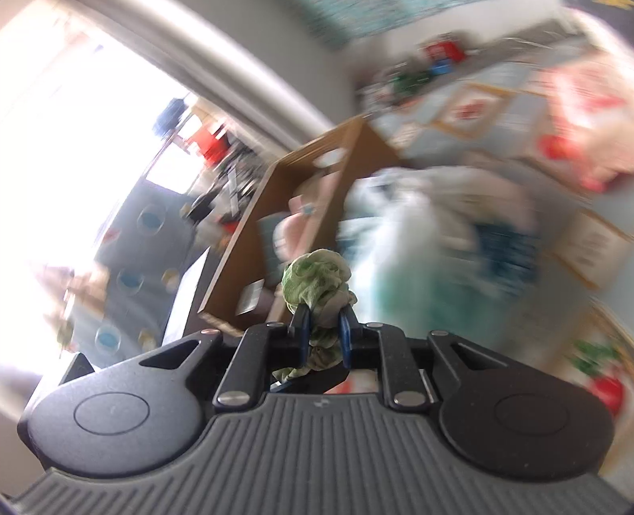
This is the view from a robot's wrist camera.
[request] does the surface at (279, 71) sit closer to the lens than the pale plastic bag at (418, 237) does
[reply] no
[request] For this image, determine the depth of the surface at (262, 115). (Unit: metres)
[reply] 1.582 metres
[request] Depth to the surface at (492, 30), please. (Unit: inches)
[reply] 42.9 inches
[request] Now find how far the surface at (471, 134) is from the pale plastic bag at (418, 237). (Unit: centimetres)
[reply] 27.4 centimetres
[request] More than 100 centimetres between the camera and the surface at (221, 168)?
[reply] yes
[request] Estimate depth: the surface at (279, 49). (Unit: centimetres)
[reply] 140.7 centimetres
